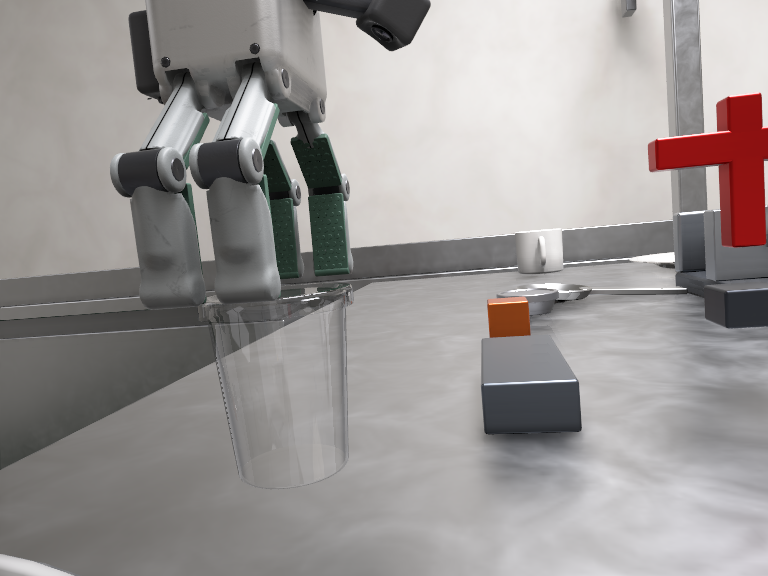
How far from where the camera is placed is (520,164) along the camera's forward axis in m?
2.580

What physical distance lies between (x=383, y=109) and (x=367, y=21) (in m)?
2.483

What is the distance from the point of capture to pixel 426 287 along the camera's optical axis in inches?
45.65

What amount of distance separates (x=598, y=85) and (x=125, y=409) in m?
2.533

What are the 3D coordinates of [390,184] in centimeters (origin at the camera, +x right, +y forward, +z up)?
(3.0, 268.5, 47.9)

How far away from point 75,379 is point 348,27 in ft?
6.155

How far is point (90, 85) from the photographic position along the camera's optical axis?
9.455 feet

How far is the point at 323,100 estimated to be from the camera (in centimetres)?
29.6

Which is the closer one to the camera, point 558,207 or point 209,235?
point 558,207

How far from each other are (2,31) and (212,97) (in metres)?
3.488

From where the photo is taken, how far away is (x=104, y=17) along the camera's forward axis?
2.833m

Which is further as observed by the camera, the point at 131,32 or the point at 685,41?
the point at 685,41

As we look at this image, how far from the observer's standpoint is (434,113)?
2.619m

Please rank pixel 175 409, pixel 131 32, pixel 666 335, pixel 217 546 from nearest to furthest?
pixel 217 546 → pixel 131 32 → pixel 175 409 → pixel 666 335

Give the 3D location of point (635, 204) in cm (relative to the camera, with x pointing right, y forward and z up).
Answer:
(109.1, 251.7, 36.2)

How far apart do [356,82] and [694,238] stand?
7.087 ft

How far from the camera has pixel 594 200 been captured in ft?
8.345

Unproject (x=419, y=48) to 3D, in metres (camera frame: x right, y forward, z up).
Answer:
(0.159, 2.601, 1.073)

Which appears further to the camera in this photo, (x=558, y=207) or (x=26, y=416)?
(x=558, y=207)

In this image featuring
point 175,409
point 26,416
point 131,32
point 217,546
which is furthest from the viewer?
point 26,416

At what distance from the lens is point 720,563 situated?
0.180m

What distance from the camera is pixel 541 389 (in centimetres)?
30.0

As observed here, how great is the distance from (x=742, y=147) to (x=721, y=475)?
187 mm
